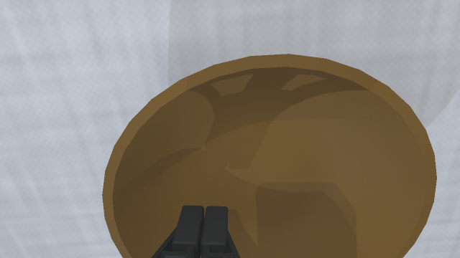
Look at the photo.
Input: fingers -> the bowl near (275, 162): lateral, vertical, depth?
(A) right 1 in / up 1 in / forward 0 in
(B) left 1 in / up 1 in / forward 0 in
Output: (A)
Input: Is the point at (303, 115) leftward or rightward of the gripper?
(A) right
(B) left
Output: (A)
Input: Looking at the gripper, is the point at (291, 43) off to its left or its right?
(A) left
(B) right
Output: (B)
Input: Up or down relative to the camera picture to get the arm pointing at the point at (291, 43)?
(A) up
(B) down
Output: (A)
